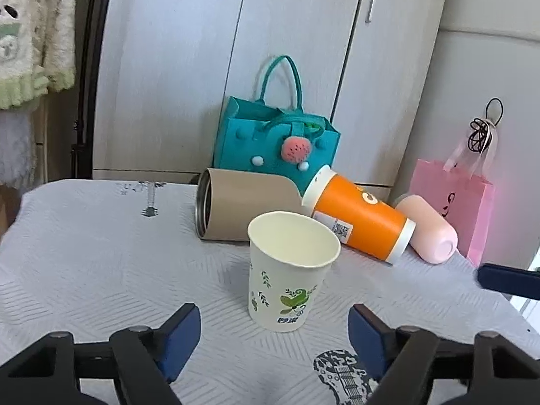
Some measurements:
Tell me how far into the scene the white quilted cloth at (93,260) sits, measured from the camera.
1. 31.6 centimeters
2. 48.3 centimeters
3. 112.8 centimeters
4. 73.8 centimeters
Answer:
1. 31.6 centimeters
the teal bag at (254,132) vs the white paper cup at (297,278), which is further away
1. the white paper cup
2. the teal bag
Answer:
2. the teal bag
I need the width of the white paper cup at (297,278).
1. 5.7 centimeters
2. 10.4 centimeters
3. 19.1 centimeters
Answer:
1. 5.7 centimeters
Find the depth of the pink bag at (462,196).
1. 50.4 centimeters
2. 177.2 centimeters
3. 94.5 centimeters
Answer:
3. 94.5 centimeters
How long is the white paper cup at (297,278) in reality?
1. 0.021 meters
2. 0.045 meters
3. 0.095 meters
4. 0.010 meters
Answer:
3. 0.095 meters
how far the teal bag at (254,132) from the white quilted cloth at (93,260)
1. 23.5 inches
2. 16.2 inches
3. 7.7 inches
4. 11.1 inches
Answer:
1. 23.5 inches
